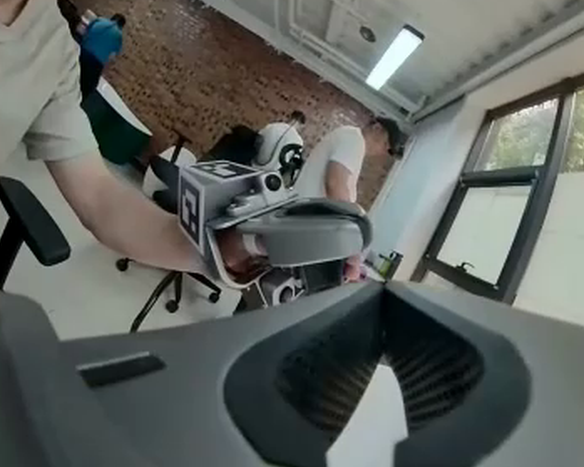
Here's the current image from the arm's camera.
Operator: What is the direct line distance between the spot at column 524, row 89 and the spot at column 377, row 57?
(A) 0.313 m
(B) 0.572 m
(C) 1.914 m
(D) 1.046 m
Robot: (C)
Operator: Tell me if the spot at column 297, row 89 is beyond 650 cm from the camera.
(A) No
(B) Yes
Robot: (A)
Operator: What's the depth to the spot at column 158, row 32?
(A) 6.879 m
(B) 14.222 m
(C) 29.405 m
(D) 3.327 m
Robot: (D)
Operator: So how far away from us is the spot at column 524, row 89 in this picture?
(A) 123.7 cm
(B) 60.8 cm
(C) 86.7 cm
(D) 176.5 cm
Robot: (A)
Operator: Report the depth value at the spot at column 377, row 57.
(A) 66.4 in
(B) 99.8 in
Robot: (B)
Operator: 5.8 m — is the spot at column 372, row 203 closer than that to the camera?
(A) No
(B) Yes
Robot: (B)
